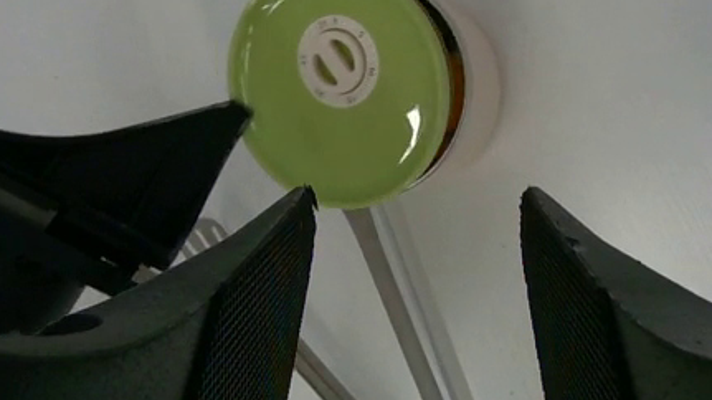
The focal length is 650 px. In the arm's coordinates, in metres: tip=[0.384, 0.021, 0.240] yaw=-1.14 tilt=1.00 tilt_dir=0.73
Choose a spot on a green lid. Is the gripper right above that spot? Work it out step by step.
Green lid: pixel (336, 61)
Spot straight below the gripper: (588, 169)
Error right in the image ~ -0.096 m
Error up in the image ~ 0.051 m
Image right, in the arm's axes = (cos(yaw), sin(yaw)) = (cos(-1.14), sin(-1.14)) = (0.418, -0.909)
Image up, in the arm's axes = (-sin(yaw), cos(yaw)) = (0.909, 0.418)
Move = error right * image right + error up * image up = -0.096 * (0.418, -0.909) + 0.051 * (0.909, 0.418) = (0.006, 0.109) m
Goal = tip + move = (0.384, 0.021) + (0.006, 0.109) = (0.390, 0.130) m
Distance to move = sqrt(0.006**2 + 0.109**2) = 0.109 m
Lined up (within 0.02 m)? 0.109 >= 0.02, so no
